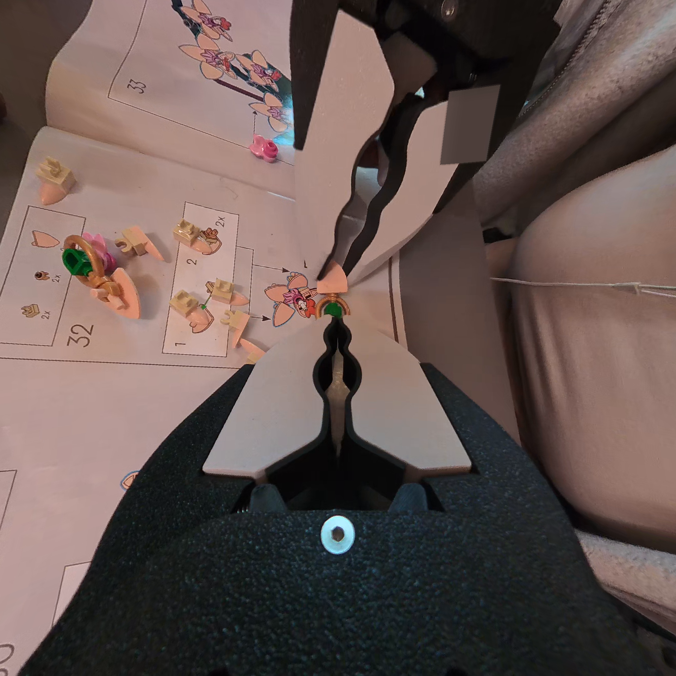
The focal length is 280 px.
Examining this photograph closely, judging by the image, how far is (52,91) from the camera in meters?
0.123

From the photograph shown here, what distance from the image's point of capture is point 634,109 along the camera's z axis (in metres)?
0.213

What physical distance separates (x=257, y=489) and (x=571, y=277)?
217 mm

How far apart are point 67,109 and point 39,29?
0.048 meters

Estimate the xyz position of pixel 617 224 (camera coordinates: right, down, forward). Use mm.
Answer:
(167, -68, 169)

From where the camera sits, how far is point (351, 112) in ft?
0.342

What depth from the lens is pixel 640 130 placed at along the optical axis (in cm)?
21.9

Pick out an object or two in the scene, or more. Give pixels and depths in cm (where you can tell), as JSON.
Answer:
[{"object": "peach petal", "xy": [332, 282], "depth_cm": 15.0}, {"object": "gold ring", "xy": [96, 272]}, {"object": "open instruction booklet", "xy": [110, 384], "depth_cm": 10.6}]

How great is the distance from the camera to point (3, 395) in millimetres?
94

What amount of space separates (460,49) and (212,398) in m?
0.146

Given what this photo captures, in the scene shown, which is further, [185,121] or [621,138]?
[621,138]

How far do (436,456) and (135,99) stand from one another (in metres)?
0.196

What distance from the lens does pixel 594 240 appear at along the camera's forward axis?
0.176 m

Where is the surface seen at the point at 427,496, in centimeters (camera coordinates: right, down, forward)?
(1.9, 3.3, 6.0)

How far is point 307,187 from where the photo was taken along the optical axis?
0.381 feet

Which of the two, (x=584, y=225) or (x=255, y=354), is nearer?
(x=255, y=354)

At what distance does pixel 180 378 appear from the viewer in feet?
0.382

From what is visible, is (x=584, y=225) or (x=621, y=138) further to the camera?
(x=621, y=138)
